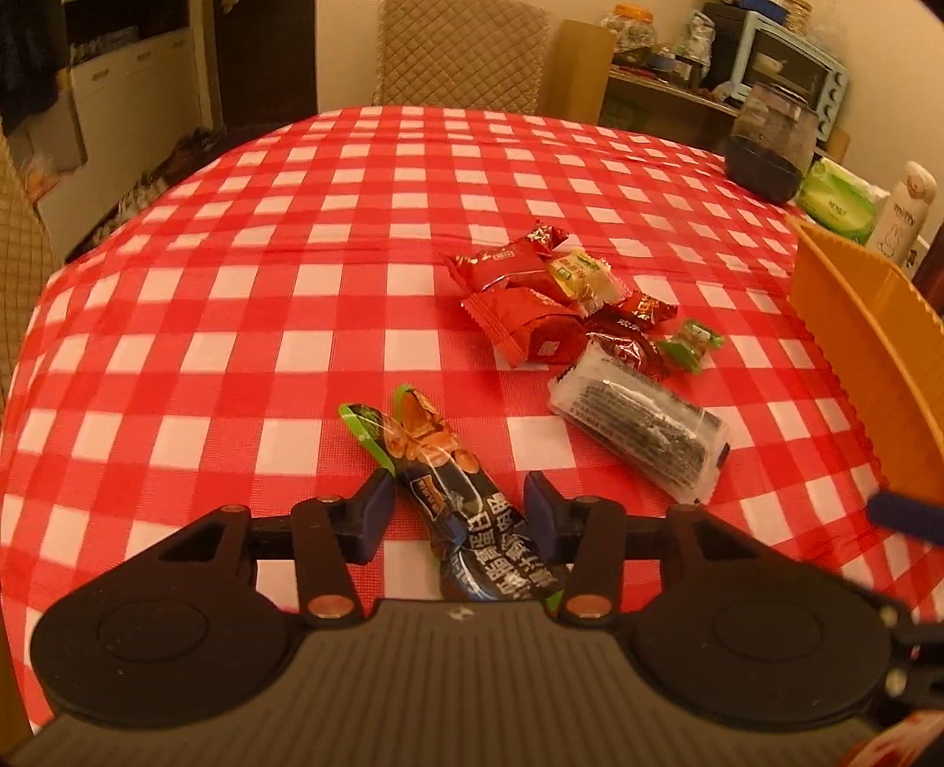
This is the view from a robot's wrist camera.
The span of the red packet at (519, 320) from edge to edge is 50 mm.
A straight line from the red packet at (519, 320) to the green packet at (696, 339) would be 113 mm long.
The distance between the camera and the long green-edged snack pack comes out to 130 mm.
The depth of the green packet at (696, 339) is 229 mm.
